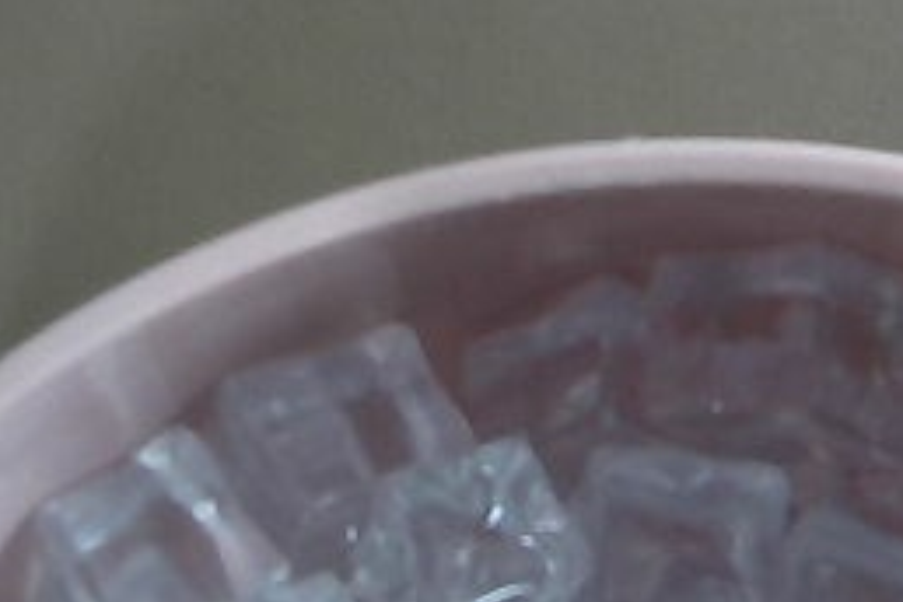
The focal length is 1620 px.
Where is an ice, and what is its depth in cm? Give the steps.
Location: (323, 421)
Edge pixels: (246, 495), (437, 385)
Span in pixels = √((437 - 246)² + (495 - 385)²) = 220 px
True span ≈ 2.4 cm
Distance = focal length × true span / span in pixels = 1620 × 2.4 / 220 = 17.7 cm
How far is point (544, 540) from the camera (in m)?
0.174
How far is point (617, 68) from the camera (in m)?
0.229
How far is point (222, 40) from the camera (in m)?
0.233
